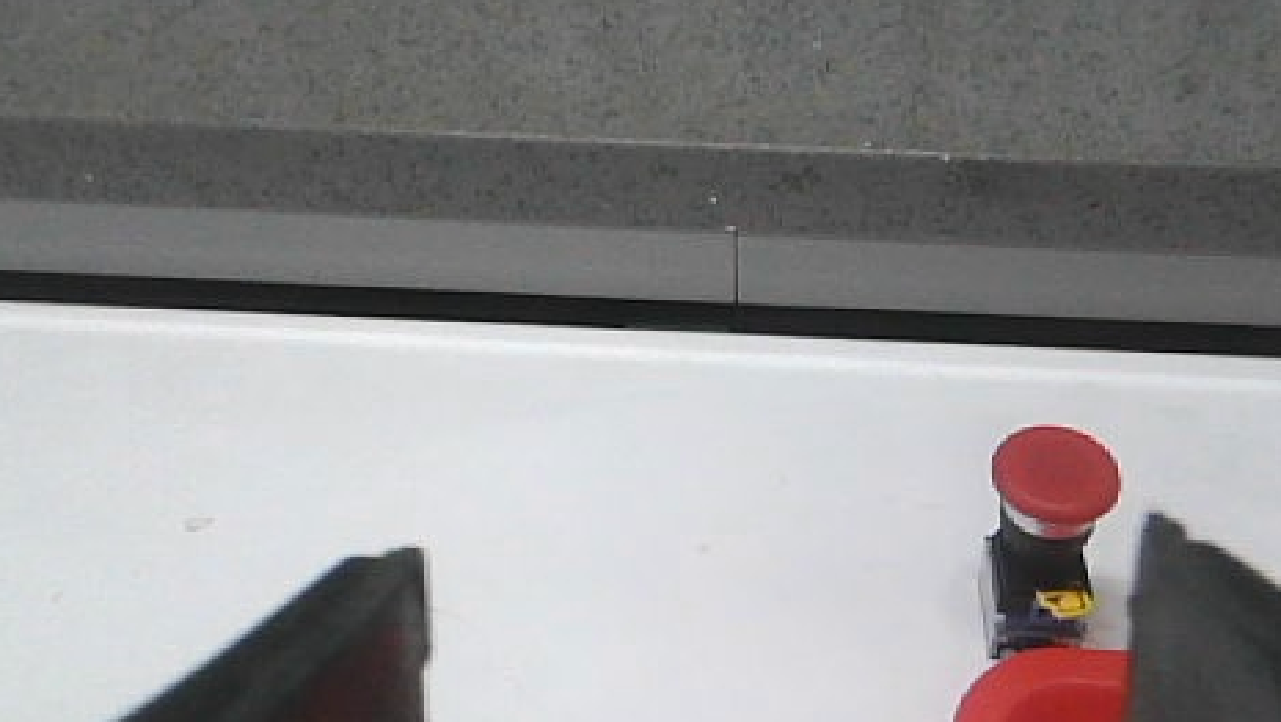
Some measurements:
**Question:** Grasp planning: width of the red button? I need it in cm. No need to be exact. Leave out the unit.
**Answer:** 4

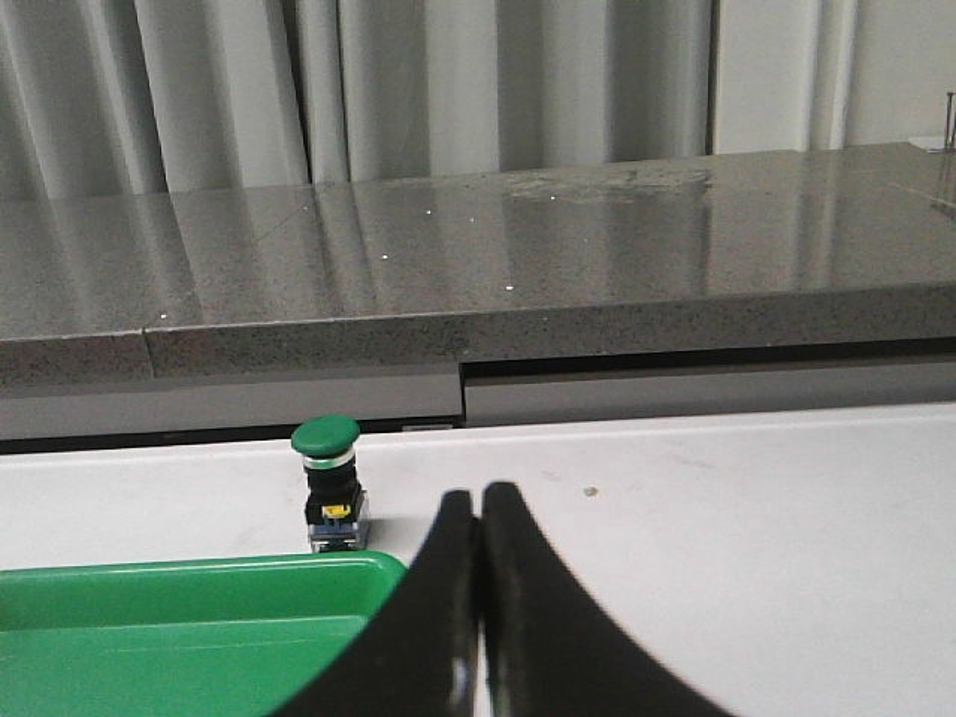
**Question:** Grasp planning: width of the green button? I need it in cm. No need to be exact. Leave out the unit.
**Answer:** 4

